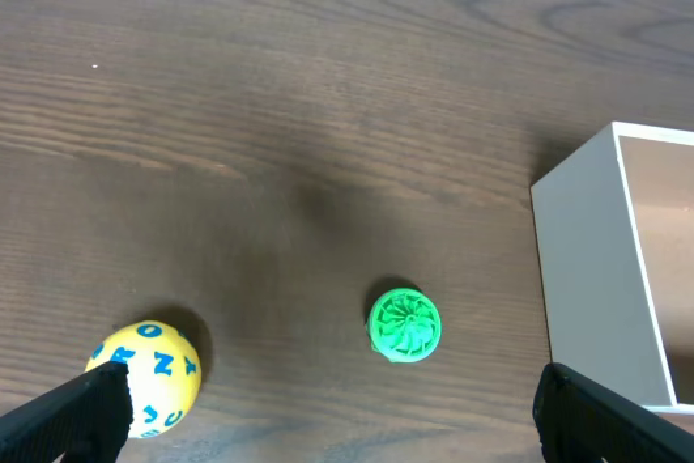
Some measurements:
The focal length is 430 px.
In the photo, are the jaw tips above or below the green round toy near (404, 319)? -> below
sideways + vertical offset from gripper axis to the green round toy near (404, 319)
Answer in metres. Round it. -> right by 0.05, down by 0.11
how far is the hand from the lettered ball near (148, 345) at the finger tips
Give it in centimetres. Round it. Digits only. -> 18
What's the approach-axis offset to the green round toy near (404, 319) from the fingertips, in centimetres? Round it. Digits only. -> 17
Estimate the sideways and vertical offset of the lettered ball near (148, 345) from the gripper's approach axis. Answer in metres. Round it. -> left by 0.10, down by 0.09
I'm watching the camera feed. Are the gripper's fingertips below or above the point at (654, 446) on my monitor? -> above
